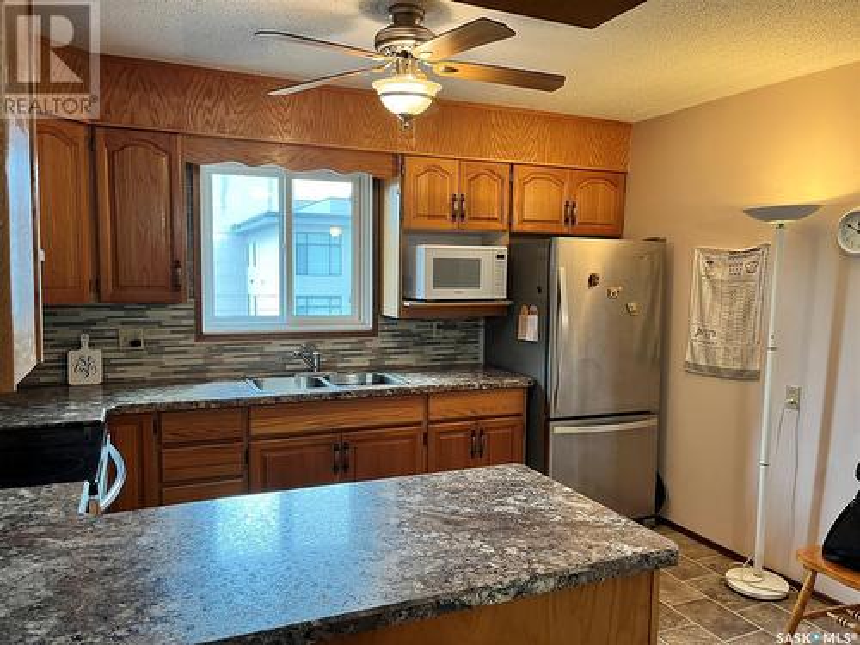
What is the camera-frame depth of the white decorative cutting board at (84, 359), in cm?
313.1
